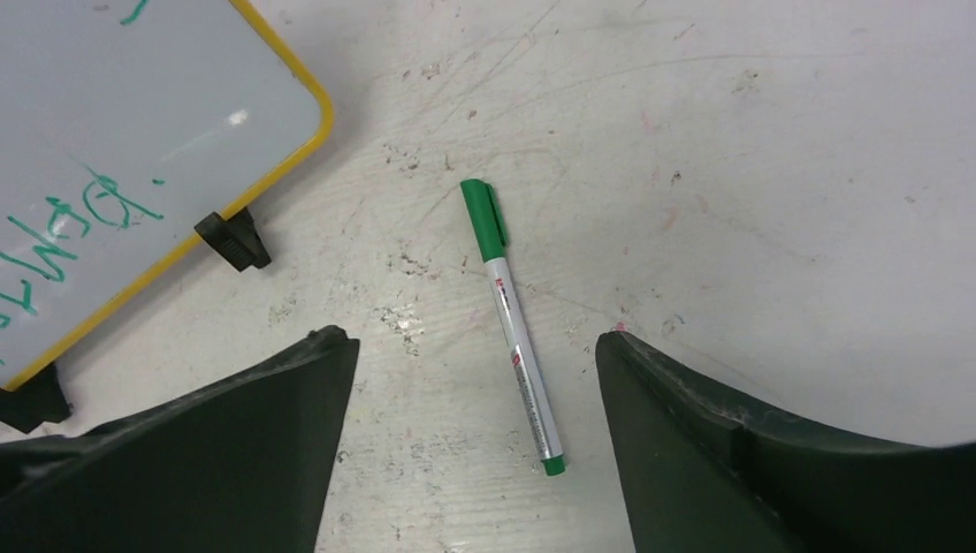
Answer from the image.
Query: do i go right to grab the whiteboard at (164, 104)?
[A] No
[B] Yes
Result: A
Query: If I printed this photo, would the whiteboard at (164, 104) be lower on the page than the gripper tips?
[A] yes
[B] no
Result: B
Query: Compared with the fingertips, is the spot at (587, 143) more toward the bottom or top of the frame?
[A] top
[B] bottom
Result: A
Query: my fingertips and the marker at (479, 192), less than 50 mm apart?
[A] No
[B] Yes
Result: A
